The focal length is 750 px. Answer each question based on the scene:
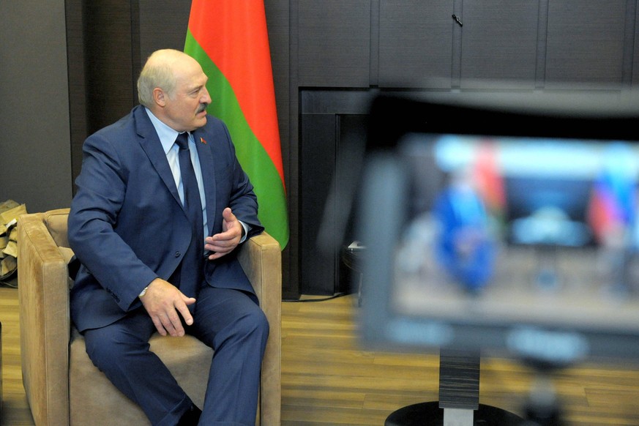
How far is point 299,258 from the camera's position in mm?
4176

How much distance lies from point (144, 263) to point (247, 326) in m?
0.39

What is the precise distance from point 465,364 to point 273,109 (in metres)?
1.88

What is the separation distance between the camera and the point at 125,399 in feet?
7.23

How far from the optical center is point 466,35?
3820 millimetres

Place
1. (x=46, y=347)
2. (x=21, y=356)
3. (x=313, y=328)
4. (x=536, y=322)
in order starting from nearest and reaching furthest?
(x=536, y=322)
(x=46, y=347)
(x=21, y=356)
(x=313, y=328)

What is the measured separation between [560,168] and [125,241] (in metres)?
1.58

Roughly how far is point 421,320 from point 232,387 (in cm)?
110

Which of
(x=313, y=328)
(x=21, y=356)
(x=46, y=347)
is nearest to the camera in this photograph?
(x=46, y=347)

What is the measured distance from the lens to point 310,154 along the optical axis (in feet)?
13.6

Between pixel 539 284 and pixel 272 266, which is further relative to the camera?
pixel 272 266

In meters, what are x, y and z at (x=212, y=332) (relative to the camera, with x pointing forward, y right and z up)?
(2.27, -0.32, -0.36)

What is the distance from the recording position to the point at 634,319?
1.08m

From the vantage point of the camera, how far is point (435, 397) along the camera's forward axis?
2.83 meters

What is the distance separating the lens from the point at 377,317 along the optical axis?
1.15 meters

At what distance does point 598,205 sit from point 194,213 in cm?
157

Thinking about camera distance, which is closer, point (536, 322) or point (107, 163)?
point (536, 322)

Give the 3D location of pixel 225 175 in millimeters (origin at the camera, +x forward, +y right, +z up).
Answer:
(2537, -318, 127)

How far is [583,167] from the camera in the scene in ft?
3.50

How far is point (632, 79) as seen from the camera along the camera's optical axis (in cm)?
374

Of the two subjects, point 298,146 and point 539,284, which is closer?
point 539,284

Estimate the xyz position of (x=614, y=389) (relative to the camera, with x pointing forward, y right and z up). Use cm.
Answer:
(292, 114, -69)

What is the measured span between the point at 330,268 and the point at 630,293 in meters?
3.14
